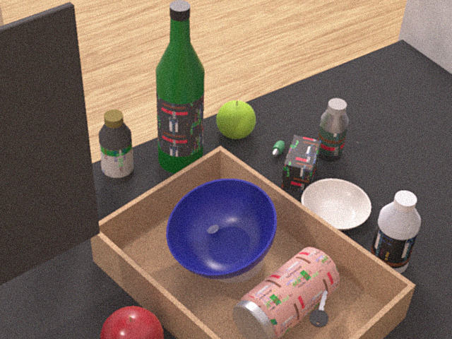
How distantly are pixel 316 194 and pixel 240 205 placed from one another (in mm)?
166

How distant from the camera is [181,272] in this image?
1132mm

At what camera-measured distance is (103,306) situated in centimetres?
108.5

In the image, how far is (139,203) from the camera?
1.138m

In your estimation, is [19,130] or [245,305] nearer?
[19,130]

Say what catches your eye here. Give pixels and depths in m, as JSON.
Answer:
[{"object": "bowl", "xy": [337, 203], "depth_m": 1.245}, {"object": "jar", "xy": [286, 295], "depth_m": 1.020}]

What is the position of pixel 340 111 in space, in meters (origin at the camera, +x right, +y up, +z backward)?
(0.187, 0.094, -1.256)

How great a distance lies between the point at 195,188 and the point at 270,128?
30.0cm

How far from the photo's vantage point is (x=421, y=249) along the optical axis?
46.66 inches

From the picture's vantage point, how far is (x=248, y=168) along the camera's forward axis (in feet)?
3.915

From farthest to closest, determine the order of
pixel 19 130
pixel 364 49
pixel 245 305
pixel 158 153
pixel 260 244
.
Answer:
pixel 364 49, pixel 158 153, pixel 260 244, pixel 245 305, pixel 19 130

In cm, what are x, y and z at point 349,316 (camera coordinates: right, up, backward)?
(17.4, -20.8, -108.5)

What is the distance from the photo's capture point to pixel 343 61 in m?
2.746

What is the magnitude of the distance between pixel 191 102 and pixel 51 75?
0.403 m

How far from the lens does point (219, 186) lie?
1.134 m

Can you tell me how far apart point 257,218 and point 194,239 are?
0.321 feet

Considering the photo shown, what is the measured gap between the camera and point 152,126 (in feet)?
8.024

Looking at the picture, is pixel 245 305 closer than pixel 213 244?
Yes
